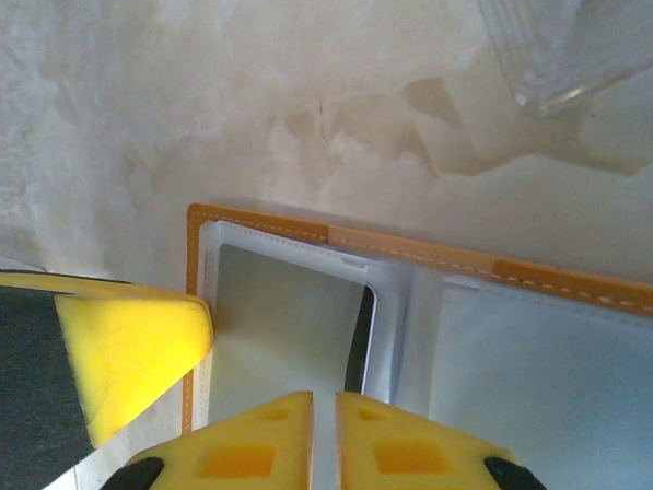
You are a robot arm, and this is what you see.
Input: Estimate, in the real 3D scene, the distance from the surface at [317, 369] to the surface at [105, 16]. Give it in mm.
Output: 162 mm
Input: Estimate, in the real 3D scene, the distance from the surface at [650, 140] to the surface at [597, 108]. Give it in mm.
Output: 10 mm
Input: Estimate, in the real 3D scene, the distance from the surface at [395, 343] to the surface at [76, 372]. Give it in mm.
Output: 72 mm
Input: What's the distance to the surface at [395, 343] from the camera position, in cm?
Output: 10.1 cm
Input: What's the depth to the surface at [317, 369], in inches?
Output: 4.5 in
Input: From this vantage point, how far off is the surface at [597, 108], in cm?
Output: 7.3 cm
